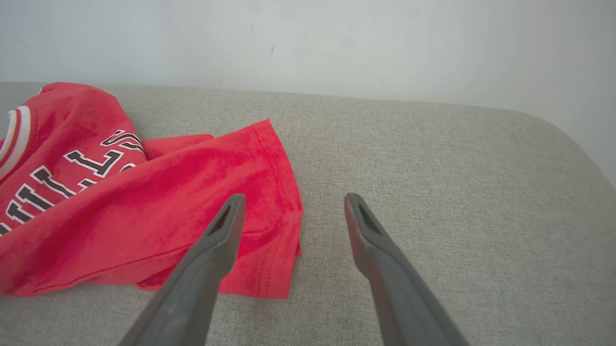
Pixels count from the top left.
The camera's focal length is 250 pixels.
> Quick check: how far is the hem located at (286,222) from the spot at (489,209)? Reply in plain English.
Just about 0.166 m.
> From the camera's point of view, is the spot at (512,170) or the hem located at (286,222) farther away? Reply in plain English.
It would be the spot at (512,170).
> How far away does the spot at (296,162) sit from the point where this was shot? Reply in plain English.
Somewhere near 0.233 m.
